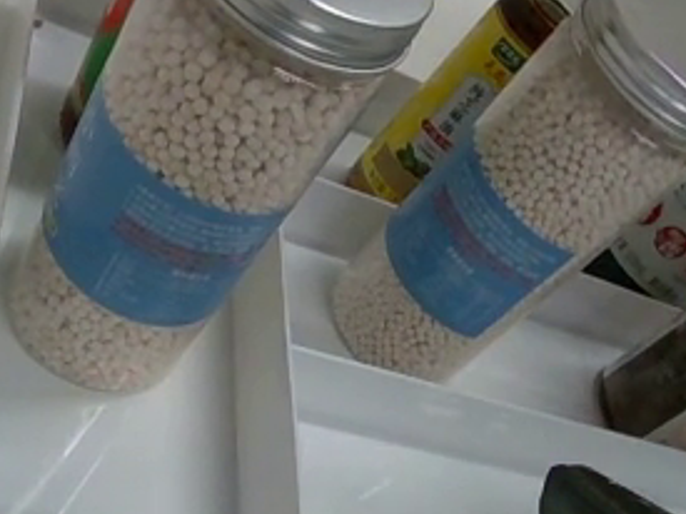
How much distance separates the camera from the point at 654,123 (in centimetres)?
27.5

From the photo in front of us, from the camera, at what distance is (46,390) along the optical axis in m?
0.283

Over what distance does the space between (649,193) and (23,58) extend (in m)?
0.194

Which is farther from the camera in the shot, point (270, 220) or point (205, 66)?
point (270, 220)

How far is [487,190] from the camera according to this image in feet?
1.003

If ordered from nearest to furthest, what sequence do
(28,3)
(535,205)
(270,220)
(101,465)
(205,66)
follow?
(205,66) < (270,220) < (101,465) < (535,205) < (28,3)

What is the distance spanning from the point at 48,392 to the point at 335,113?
4.96 inches

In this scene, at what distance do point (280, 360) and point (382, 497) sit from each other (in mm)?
68

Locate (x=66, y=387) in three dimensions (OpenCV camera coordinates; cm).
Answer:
(-8.4, 4.0, 28.8)

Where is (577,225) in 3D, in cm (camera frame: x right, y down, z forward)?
(7.0, -0.9, 30.1)

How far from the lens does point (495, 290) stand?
12.59 inches

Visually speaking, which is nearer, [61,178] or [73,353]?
[61,178]

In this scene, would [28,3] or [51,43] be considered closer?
[28,3]

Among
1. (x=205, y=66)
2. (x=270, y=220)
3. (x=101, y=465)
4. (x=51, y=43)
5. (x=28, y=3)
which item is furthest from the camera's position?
(x=51, y=43)

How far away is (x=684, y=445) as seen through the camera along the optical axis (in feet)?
1.288

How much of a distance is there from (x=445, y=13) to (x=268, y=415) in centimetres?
35.0

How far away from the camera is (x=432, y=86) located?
0.375 meters

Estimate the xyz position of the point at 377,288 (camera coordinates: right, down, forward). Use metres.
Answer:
(0.012, 0.012, 0.344)

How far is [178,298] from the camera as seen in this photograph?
26.2 centimetres

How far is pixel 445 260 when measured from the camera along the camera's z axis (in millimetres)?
321

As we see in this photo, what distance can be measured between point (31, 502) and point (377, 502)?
0.389ft

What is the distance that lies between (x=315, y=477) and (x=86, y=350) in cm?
8.9

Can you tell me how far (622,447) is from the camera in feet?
1.214
